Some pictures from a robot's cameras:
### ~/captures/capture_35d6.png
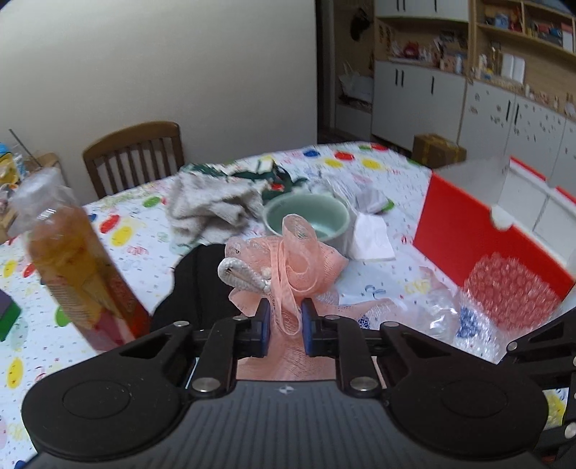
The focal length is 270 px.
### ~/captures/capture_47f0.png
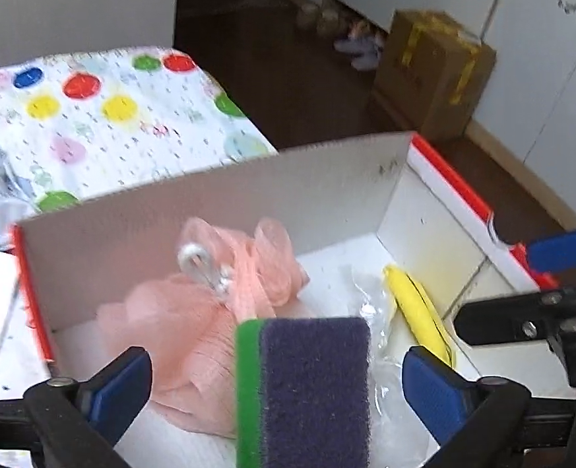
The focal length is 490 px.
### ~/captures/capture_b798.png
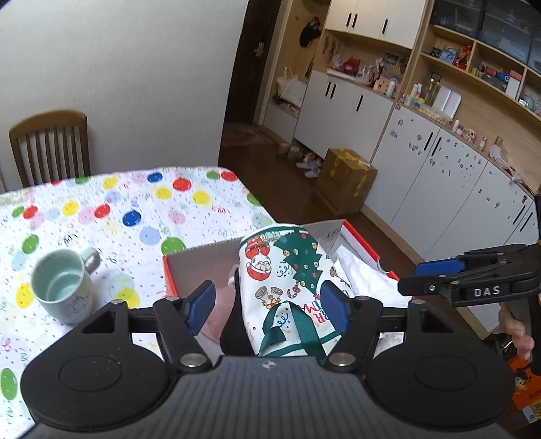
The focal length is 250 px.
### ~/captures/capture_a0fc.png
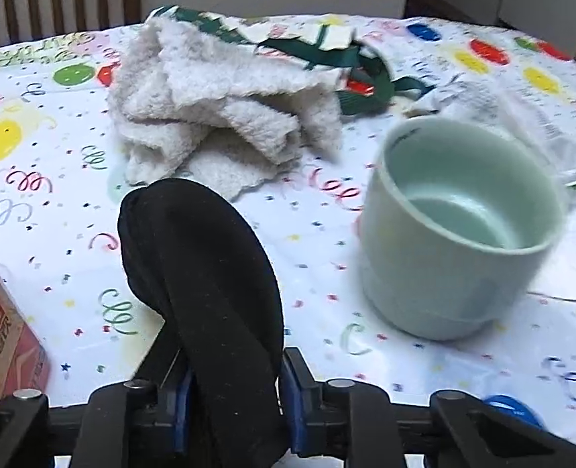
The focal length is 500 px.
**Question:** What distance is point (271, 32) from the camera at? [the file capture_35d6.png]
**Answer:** Around 38.2 in.

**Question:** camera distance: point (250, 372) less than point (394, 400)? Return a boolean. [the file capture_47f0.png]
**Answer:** True

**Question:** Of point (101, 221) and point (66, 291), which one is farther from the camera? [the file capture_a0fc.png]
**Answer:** Point (101, 221).

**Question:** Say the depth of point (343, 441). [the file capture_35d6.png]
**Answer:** Around 1.6 in.

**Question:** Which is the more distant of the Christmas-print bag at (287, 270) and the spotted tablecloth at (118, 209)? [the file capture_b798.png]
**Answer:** The spotted tablecloth.

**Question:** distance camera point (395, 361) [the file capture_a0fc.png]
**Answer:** Around 8.6 in.

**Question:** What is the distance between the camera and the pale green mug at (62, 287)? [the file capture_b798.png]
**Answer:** Around 10.8 in.

